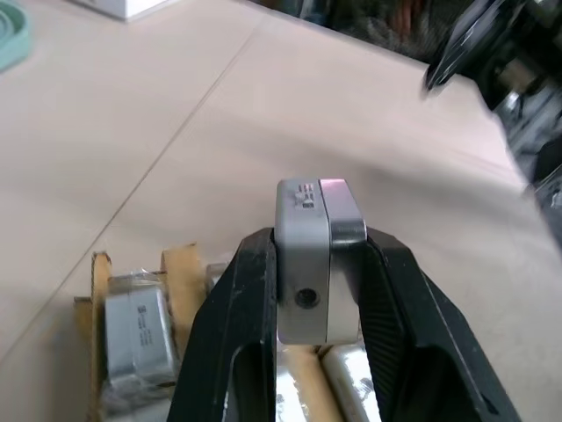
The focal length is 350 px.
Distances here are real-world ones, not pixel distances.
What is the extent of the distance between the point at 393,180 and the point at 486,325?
15.0 centimetres

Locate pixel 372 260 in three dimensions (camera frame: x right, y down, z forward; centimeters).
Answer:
(2.1, 1.1, 7.9)

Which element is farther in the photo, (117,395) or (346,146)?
(346,146)

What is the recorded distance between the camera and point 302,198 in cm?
10.0

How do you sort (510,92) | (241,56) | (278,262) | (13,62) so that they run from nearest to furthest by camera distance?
1. (278,262)
2. (510,92)
3. (13,62)
4. (241,56)

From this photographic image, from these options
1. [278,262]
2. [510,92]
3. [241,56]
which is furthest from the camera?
[241,56]

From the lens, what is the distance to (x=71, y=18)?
0.418 metres

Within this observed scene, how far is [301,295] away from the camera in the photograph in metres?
0.091

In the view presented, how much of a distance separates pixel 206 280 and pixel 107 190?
0.125m

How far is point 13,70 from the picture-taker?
317 mm

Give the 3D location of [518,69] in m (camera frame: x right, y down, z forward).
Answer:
(0.130, -0.078, 0.188)

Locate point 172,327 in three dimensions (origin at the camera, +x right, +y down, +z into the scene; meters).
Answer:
(-0.050, 0.054, 0.160)

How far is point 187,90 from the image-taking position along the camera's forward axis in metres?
0.366

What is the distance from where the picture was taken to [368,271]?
8.2 centimetres

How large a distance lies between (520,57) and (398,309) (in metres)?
0.191

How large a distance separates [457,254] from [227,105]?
264 mm

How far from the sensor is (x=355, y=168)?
1.110ft

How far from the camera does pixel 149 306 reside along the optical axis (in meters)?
0.157

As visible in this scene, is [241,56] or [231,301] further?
[241,56]

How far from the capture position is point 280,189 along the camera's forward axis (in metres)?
0.108

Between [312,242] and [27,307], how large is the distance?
0.179m
